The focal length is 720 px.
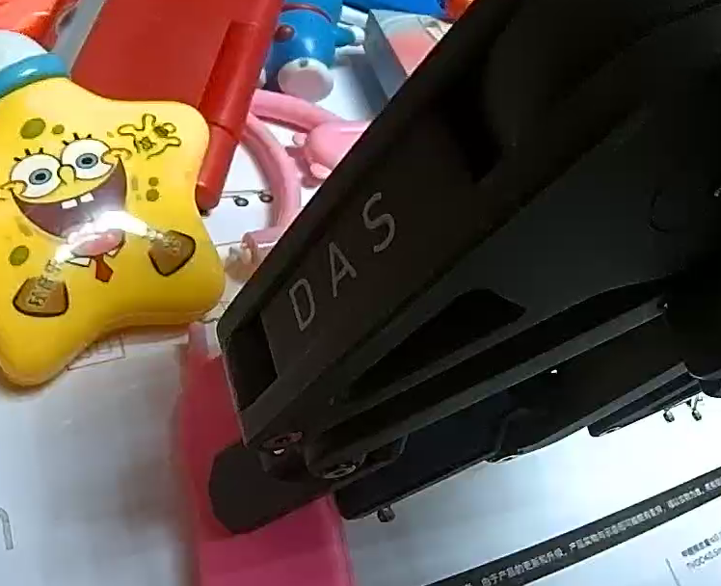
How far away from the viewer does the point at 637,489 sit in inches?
8.26

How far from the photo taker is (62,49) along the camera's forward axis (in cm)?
23.1

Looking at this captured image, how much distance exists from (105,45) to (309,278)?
200 mm

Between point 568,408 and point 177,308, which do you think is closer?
point 568,408

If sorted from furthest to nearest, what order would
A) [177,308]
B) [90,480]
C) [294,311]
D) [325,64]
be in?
[325,64] > [177,308] > [90,480] > [294,311]

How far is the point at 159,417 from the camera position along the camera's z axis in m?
0.189

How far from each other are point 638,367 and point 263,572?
84 millimetres

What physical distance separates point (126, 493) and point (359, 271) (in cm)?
12.7

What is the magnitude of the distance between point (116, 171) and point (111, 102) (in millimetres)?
27

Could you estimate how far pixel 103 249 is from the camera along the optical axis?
0.181 meters

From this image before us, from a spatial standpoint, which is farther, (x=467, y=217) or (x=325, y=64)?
(x=325, y=64)

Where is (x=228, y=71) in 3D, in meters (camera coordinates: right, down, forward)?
(-0.045, -0.081, 0.247)

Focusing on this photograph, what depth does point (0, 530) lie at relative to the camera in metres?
0.157

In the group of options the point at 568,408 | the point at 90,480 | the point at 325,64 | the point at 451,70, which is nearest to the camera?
the point at 451,70

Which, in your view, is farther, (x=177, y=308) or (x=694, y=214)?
(x=177, y=308)

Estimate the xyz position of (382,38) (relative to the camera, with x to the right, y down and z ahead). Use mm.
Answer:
(11, -111, 299)

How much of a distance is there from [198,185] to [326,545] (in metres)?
0.132

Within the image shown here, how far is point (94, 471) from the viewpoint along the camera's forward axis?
0.174 metres

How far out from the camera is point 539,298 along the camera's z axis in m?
0.074

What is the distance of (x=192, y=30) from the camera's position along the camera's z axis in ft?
0.820

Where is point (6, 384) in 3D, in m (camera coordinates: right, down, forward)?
(-0.099, 0.023, 0.184)

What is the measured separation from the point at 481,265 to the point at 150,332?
15.9 centimetres

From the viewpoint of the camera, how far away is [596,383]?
0.442 ft
